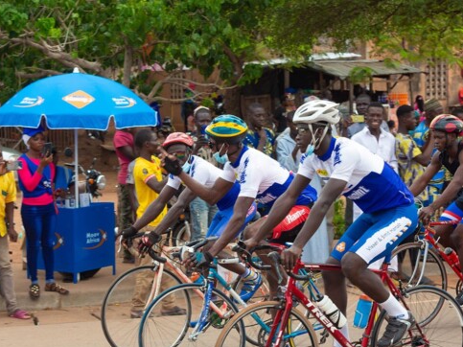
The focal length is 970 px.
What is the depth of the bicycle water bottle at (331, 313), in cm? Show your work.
Endpoints: (321, 299), (344, 326)
Physical span ~ 22.8 cm
Span in pixels = sqrt((344 - 321)**2 + (326 - 299)**2) = 35 px
Distance = focal length * physical span / span in pixels = 970 * 22.8 / 35 = 631.9 cm
